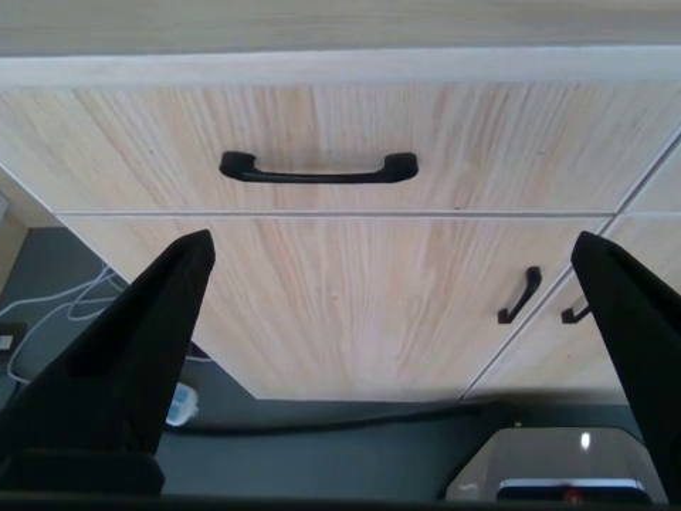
Of the surface at column 636, row 29 and the surface at column 534, row 180, the shallower in depth is the surface at column 636, row 29.
Weighing the surface at column 23, row 271 against the surface at column 327, row 101 for camera distance, the nearer is the surface at column 327, row 101.
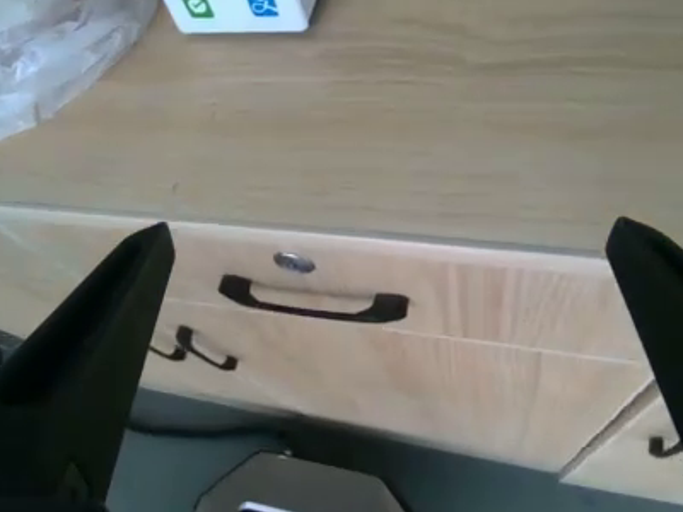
Of the surface at column 332, row 16 and the surface at column 284, row 181, the shallower in depth is the surface at column 284, row 181.
Weighing the surface at column 386, row 480 against the surface at column 369, row 33 for camera distance, the nearer is the surface at column 369, row 33.
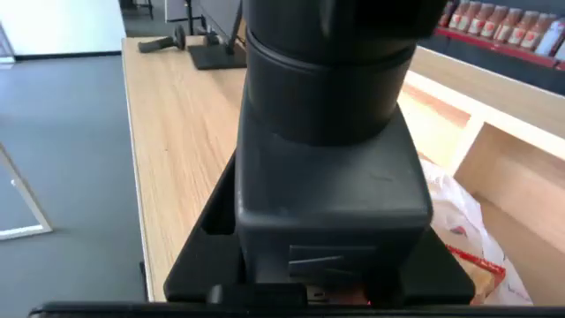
Of the surface at column 305, row 182 and the surface at column 491, row 206, the shallower in depth is the surface at column 305, row 182.
Weighing the surface at column 494, row 120 against the surface at column 352, row 209 for camera distance, the nearer is the surface at column 352, row 209.
